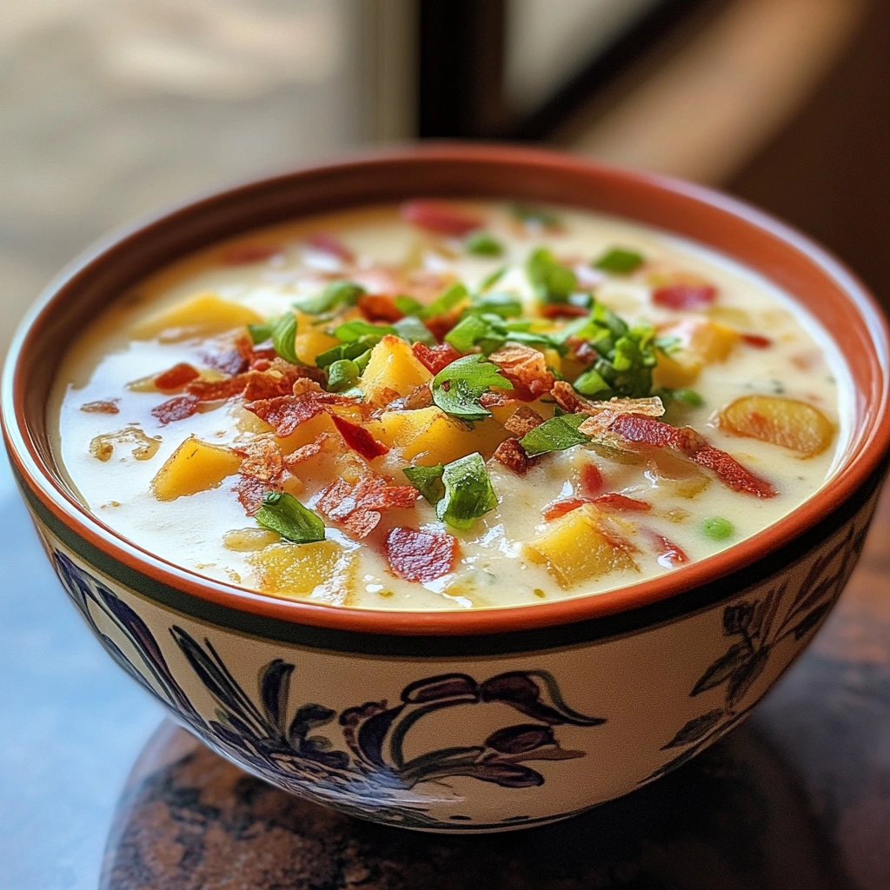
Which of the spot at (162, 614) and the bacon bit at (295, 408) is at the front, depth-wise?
the spot at (162, 614)
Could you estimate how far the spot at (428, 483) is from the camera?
around 0.305 meters
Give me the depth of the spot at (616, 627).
around 0.269 meters
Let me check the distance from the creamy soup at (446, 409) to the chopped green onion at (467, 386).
around 0.007 meters
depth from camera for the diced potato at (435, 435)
around 0.310 meters
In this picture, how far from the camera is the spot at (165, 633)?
around 0.277 meters
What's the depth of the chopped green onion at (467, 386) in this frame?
around 0.317 meters
